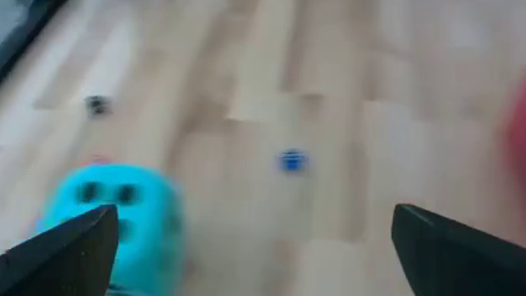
Question: If I draw an arrow from the gripper to the teal die at <126, 186>, does it point right or left?
Answer: Left.

Question: To push the teal die at <126, 186> out of the shot without it ever being centred, should the camera turn left or right?
Answer: Right.

